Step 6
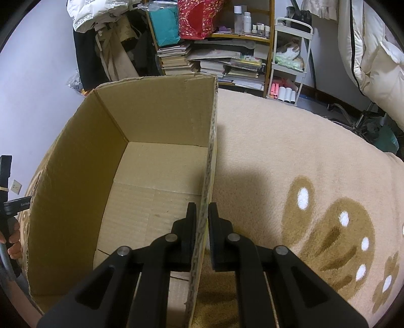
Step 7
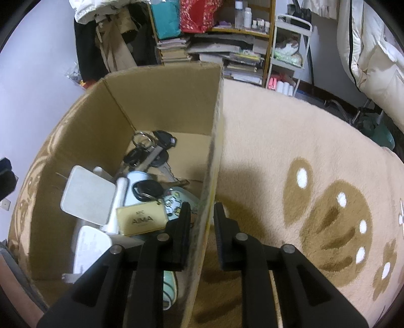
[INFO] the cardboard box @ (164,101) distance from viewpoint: 0.169 meters
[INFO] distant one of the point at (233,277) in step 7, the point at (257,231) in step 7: The point at (257,231) in step 7
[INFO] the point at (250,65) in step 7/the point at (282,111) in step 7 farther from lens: The point at (250,65) in step 7
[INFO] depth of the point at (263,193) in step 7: 0.175 meters
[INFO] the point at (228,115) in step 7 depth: 0.242 meters
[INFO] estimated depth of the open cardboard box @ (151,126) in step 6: 0.187 meters
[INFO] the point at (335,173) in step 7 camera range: 0.175 meters
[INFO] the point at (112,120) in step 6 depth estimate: 0.177 meters
